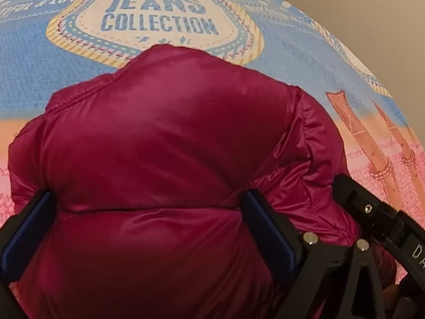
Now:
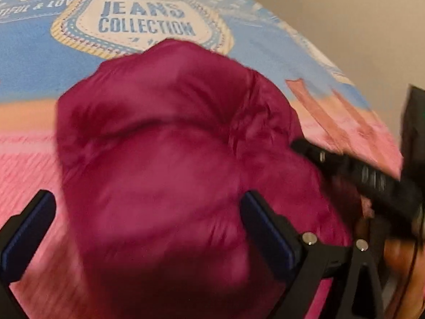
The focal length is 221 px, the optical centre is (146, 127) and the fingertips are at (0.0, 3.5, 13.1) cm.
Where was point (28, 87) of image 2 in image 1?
[8, 100]
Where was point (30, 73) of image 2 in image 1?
[14, 82]
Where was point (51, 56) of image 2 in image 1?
[41, 60]
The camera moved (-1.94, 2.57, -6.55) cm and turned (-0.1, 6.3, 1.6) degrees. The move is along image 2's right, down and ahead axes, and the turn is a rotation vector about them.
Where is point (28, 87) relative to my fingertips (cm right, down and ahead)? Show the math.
Same point in image 1: (8, 100)
Lens distortion: too large to triangulate
Depth by eye ≈ 24.3 cm
Right of the camera ≈ -14.6 cm
Down from the camera ≈ -5.0 cm
From the fingertips = (right, down, depth) - fingertips = (-14.6, -5.0, 24.3) - (0.0, 3.5, 13.1) = (-14.6, -8.5, 11.2) cm
Between the fingers? no
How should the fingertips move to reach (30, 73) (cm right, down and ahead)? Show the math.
Same point in image 1: (14, 82)
Lens distortion: too large to triangulate
Depth by eye ≈ 26.2 cm
Right of the camera ≈ -15.7 cm
Down from the camera ≈ -7.3 cm
From the fingertips = (right, down, depth) - fingertips = (-15.7, -7.3, 26.2) - (0.0, 3.5, 13.1) = (-15.7, -10.8, 13.1) cm
Between the fingers? no
